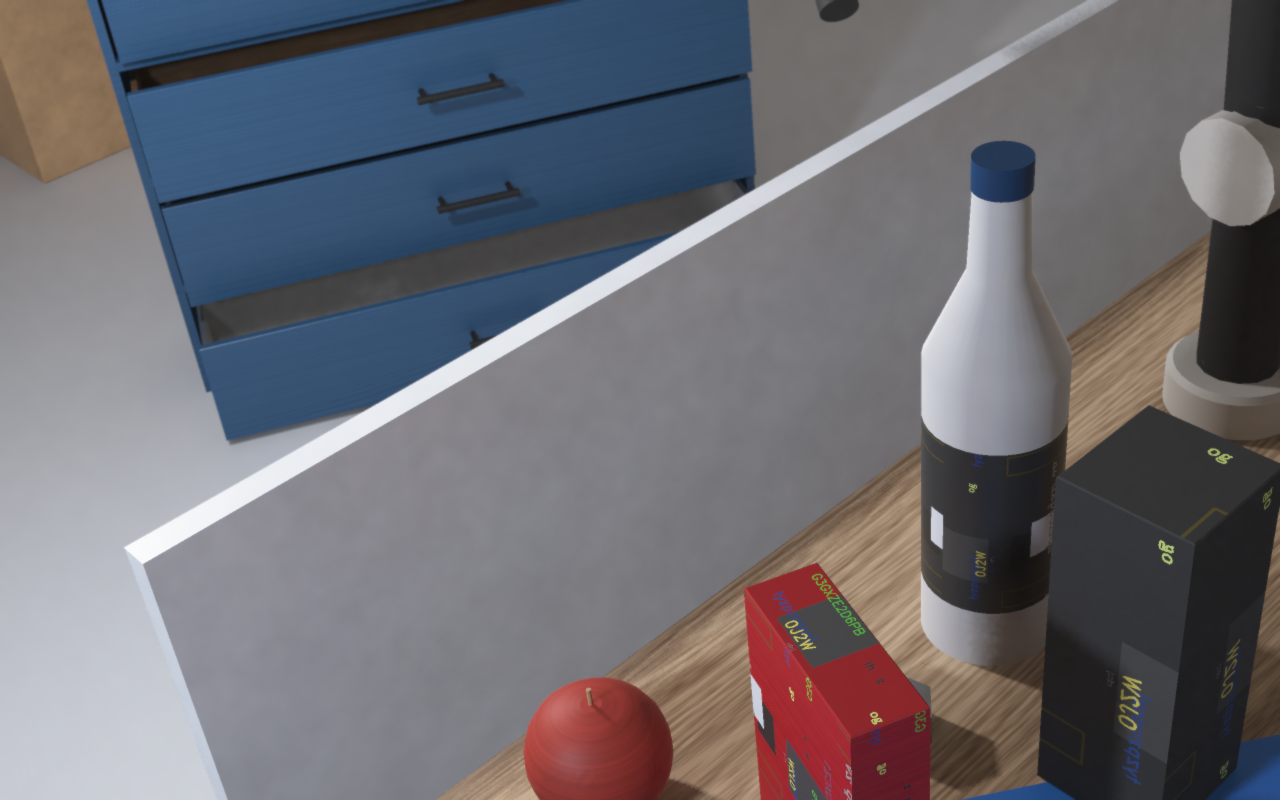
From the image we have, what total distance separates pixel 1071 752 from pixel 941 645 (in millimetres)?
124

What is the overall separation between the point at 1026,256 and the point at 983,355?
53mm

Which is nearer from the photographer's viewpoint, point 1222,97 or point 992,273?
point 992,273

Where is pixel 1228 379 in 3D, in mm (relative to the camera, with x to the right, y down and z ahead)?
(376, -13, 1071)

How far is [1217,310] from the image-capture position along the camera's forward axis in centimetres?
105.1

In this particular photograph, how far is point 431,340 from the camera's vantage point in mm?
2341

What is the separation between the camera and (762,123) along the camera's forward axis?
298.2 cm

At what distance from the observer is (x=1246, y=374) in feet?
3.495

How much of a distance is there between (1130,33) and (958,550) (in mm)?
675

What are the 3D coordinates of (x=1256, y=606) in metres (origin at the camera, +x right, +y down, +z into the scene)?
(0.291, 0.097, 0.792)

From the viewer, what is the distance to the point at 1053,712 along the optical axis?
83.8cm

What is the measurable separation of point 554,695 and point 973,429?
0.832 ft

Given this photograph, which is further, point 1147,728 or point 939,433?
point 939,433

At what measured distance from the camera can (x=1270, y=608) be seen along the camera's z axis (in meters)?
0.956

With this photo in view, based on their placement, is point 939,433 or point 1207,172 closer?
point 939,433

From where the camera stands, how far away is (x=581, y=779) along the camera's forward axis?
0.833 metres

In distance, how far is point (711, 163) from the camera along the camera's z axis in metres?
2.420
